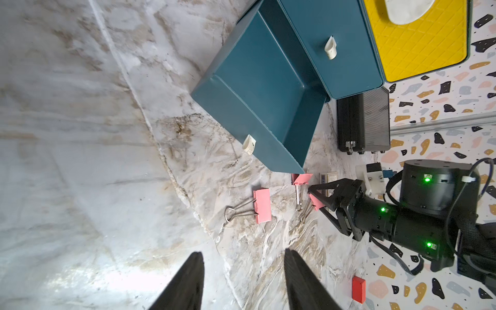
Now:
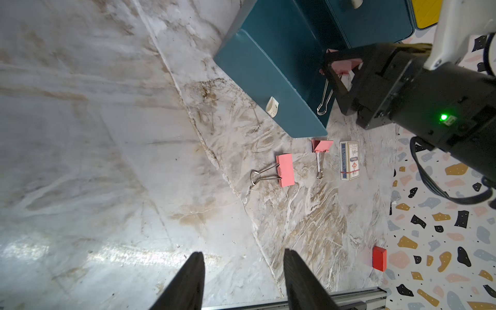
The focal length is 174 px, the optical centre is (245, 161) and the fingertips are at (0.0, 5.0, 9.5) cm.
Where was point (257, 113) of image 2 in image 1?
[235, 147]
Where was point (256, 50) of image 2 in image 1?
[231, 94]
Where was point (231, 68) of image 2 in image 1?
[208, 105]
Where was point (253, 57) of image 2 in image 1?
[228, 99]
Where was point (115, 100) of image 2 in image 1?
[72, 138]
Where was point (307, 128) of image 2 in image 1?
[284, 165]
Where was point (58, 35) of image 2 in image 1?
[10, 70]
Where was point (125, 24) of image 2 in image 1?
[93, 60]
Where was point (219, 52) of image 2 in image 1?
[196, 88]
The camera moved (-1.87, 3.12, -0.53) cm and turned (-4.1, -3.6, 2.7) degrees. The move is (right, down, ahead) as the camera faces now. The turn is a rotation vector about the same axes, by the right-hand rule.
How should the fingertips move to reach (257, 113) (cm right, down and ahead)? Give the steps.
Match in image 1: (235, 147)
Lens distortion: small, but non-square pixels can throw off triangulation
Depth ≈ 27.0 cm
Right of the camera ≈ 2.0 cm
Down from the camera ≈ -7.0 cm
From the fingertips = (right, down, depth) − fingertips = (2.0, -7.0, 27.0) − (0.0, 5.0, 9.5) = (2.0, -12.0, 17.5) cm
Between the fingers? no
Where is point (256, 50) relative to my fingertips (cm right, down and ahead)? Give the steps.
Match in image 1: (231, 94)
Lens distortion: small, but non-square pixels can throw off triangulation
Depth ≈ 18.5 cm
Right of the camera ≈ 1.2 cm
Down from the camera ≈ -11.0 cm
From the fingertips = (right, down, depth) − fingertips = (1.2, -11.0, 18.5) − (0.0, 5.0, 9.5) = (1.2, -16.0, 9.0) cm
Between the fingers? no
